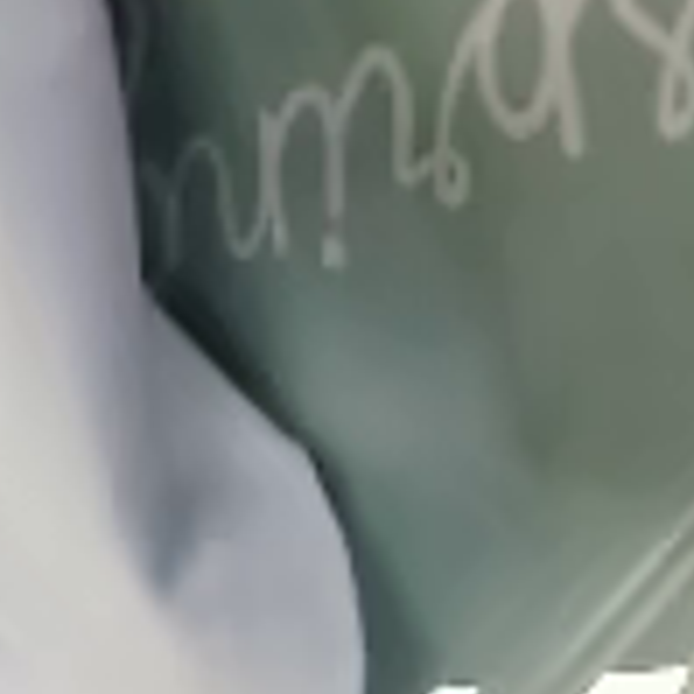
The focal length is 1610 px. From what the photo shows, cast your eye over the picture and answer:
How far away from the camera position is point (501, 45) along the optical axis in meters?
0.164

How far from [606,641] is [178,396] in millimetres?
63

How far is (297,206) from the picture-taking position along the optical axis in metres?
0.189

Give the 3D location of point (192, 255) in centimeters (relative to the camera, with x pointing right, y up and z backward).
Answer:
(-2.0, 1.1, -20.5)

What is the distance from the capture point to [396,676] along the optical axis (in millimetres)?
223

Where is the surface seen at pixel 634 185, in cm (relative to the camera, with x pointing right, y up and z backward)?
(2.8, 1.6, -16.2)

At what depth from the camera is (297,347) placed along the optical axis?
200mm

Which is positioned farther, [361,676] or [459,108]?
[361,676]

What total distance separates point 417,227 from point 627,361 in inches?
1.09

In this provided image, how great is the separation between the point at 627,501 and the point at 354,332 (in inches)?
1.49

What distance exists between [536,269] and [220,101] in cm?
4.3

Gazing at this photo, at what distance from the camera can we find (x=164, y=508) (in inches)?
8.46

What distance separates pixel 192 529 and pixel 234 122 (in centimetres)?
5.8

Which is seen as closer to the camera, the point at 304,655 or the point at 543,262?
the point at 543,262

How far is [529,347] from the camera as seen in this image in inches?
7.02

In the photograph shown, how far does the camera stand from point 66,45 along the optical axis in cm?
18.8

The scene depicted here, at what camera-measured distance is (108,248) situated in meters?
0.201

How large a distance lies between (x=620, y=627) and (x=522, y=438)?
2.7cm

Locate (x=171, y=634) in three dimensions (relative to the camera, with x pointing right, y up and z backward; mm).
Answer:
(-24, -40, -222)

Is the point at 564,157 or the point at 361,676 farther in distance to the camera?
the point at 361,676

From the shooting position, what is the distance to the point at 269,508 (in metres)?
0.214
